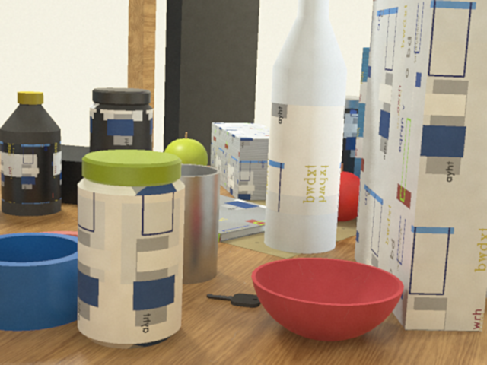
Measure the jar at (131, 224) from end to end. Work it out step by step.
Physical size ≈ 13.7 cm
Endpoints: (131, 150), (131, 347)
Apparent size = 347 - 150 = 197 px
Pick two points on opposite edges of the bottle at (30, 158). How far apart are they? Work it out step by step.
Physical size ≈ 14.5 cm
Endpoints: (30, 91), (30, 216)
Apparent size = 216 - 91 = 125 px
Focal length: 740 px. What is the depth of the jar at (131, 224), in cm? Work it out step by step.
Distance = focal length × physical size / apparent size = 740 × 13.7 / 197 = 51.5 cm
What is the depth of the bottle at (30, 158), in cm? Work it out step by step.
Distance = focal length × physical size / apparent size = 740 × 14.5 / 125 = 85.8 cm
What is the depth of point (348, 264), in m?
0.594
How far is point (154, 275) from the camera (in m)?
0.493
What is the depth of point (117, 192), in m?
0.478
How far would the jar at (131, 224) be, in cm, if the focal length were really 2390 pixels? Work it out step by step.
Distance = focal length × physical size / apparent size = 2390 × 13.7 / 197 = 166.2 cm
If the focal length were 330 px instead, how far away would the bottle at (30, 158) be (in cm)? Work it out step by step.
Distance = focal length × physical size / apparent size = 330 × 14.5 / 125 = 38.3 cm
